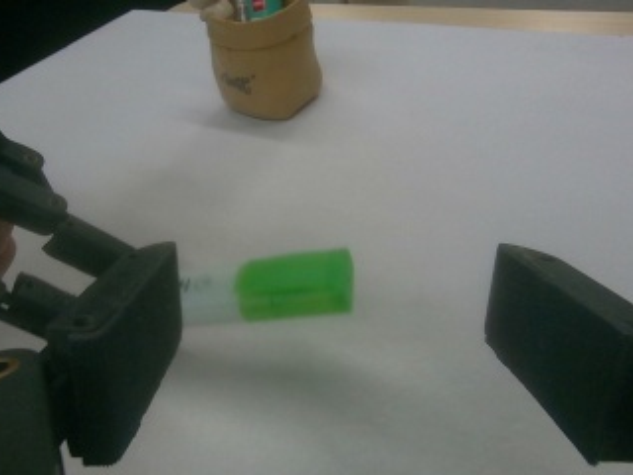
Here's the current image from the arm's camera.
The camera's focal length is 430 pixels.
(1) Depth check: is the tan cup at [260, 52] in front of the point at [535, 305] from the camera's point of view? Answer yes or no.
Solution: no
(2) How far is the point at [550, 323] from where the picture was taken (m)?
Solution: 0.081 meters
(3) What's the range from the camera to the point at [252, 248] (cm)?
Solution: 24.4 centimeters
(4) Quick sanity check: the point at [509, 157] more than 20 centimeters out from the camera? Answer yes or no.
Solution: yes
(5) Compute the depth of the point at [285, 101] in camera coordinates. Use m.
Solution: 0.322 meters
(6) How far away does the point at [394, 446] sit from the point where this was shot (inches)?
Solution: 6.4 inches
